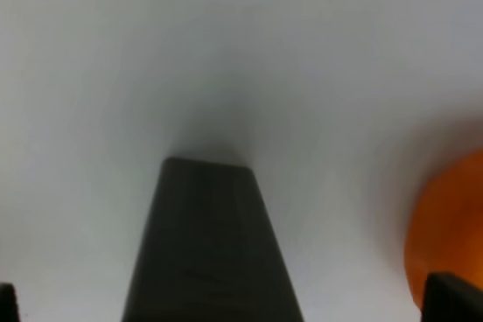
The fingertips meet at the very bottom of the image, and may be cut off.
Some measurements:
**Can you tell me the distance from the gripper's fingers to the orange @ column 447, row 220 (millimetres)? Digits only.**
87

